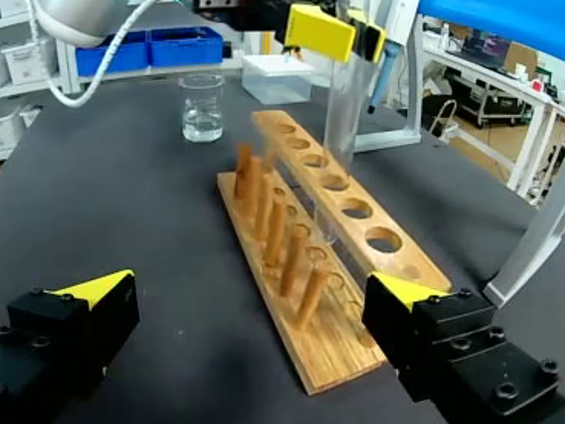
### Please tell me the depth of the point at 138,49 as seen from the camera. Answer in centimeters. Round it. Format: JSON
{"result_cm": 144}

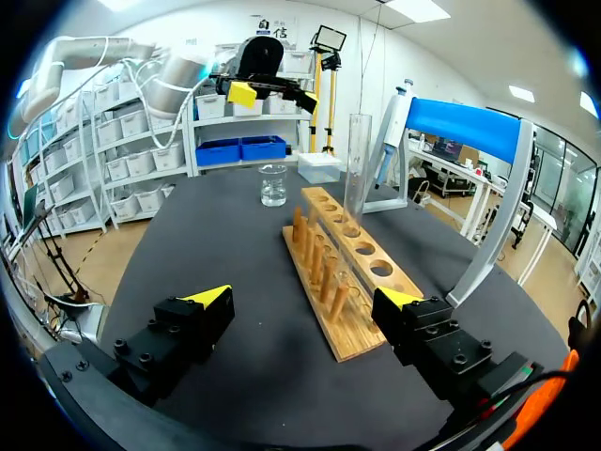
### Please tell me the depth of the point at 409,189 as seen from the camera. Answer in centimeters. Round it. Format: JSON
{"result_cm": 153}

